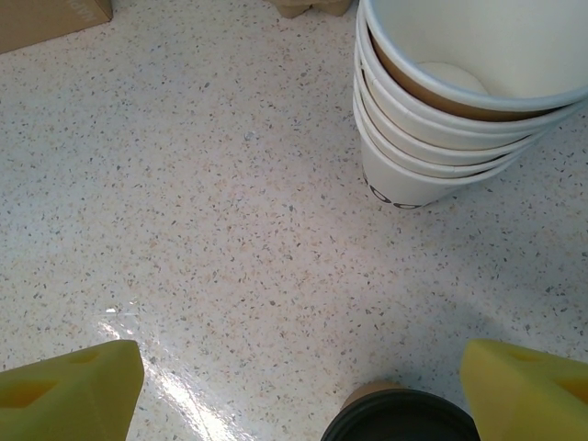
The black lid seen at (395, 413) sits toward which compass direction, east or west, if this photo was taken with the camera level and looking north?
east

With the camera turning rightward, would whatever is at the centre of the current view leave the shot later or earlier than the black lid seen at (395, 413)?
earlier

